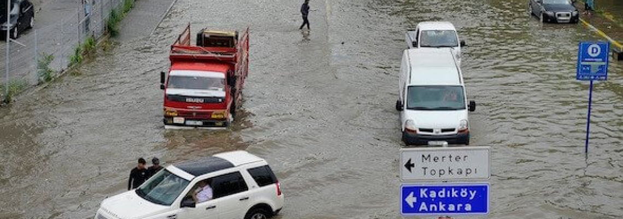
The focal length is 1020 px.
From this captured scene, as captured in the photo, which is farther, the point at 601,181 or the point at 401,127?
the point at 401,127

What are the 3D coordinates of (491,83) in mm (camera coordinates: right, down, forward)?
(5371, -774, 30438)

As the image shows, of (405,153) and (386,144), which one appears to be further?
(386,144)

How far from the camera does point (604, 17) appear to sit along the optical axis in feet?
137

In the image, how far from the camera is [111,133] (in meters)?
25.1

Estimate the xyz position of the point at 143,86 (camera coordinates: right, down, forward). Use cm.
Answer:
(-500, -69, 3034)

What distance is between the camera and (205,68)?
25.5 m

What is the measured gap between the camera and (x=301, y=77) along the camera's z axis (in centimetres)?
3158

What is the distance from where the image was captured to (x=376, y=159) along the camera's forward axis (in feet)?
75.2

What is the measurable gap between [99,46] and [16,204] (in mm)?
16274

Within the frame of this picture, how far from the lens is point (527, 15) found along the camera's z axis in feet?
139

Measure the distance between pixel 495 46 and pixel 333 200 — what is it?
17608mm

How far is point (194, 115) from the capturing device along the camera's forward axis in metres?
24.9

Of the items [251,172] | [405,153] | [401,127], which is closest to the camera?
[405,153]

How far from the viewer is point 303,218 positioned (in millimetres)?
18688

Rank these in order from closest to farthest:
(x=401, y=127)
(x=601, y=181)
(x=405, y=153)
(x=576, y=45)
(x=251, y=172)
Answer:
1. (x=405, y=153)
2. (x=251, y=172)
3. (x=601, y=181)
4. (x=401, y=127)
5. (x=576, y=45)

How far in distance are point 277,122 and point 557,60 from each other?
1168 centimetres

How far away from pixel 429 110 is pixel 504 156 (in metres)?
2.09

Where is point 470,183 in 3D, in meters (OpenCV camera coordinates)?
(1.56, 0.73, 10.02)

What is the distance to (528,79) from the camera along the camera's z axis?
101ft

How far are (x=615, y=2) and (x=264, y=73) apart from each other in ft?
67.4

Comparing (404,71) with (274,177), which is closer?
(274,177)

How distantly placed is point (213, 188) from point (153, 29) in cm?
2298
